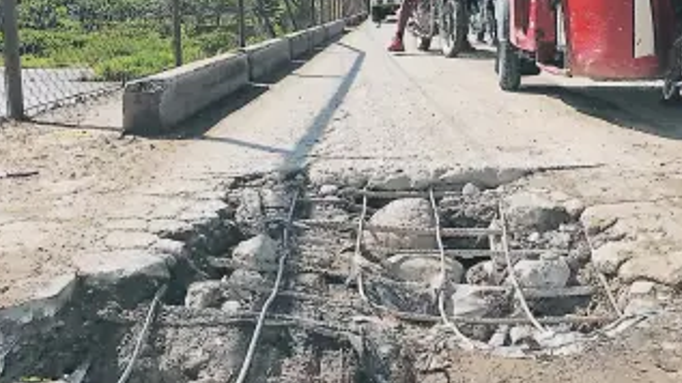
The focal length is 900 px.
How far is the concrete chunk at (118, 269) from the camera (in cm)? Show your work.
Opposite edges: (77, 273), (169, 266)
Real size ≈ 32.4 cm
Apparent size = sqrt((169 - 77)^2 + (273 - 266)^2) = 92 px
Distance from the camera = focal length * real size / apparent size = 900 * 32.4 / 92 = 317.0 cm
